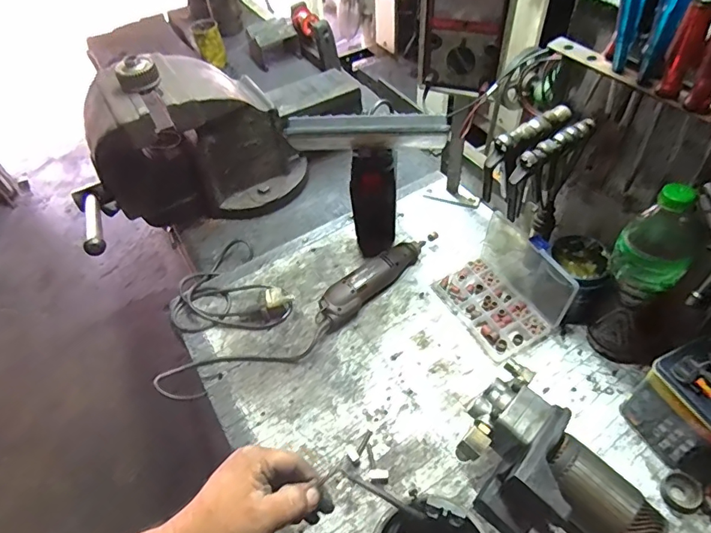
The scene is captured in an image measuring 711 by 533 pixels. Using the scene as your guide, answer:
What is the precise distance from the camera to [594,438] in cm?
59.8

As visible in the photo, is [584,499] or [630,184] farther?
[630,184]

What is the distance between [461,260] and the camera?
0.825 metres

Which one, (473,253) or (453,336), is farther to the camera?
(473,253)

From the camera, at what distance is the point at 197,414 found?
5.093ft

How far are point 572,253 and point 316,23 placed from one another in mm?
952

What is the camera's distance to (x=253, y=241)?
0.903 m

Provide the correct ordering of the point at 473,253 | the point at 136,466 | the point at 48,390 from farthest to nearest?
the point at 48,390
the point at 136,466
the point at 473,253

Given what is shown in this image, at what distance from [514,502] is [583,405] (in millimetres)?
168

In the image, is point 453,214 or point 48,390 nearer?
point 453,214

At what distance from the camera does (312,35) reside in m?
1.295

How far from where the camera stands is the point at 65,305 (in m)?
1.928

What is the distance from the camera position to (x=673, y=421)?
0.537 metres

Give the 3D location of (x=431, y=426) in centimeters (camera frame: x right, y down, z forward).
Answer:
(10.1, 21.4, 62.3)

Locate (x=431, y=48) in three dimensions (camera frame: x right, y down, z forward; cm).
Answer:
(11.1, -31.8, 67.9)

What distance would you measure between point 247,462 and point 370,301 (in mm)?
387

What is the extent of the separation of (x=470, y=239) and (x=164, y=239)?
5.507 feet

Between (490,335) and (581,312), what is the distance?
0.133 meters

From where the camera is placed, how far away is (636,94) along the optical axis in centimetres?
50.3

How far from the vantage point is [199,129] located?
0.808m

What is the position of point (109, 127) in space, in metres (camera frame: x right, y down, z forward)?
(-0.390, -0.221, 0.739)

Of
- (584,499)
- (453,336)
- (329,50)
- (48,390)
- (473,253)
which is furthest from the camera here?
(48,390)

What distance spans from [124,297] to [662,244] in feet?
6.286
